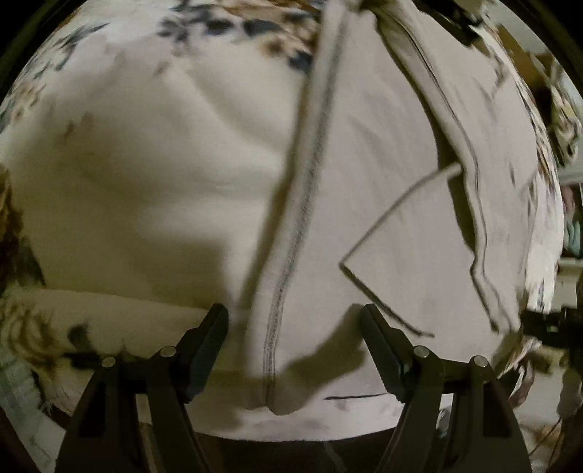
Operator: How far into the scene is the spot at pixel [365, 359], counting from the camera in mm?
Robot: 121
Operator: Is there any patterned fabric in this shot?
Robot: Yes, there is.
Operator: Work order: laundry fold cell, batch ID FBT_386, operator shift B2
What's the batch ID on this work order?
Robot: FBT_386
Operator: What's the distance from my viewpoint to the spot at pixel [353, 313] in mm?
Robot: 117
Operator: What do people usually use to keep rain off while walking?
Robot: An umbrella.
Operator: distance camera the spot at pixel [222, 191]
Measure in mm.
Robot: 100
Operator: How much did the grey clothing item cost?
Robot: Can't tell from a photo.
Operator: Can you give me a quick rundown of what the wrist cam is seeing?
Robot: The view looks down on a crumpled grey garment with seams and a drawstring-like cord, lying on pale fabric with a floral print. Two dark gripper fingers come in from the bottom edge, and parts of another dark device show at the right edge.
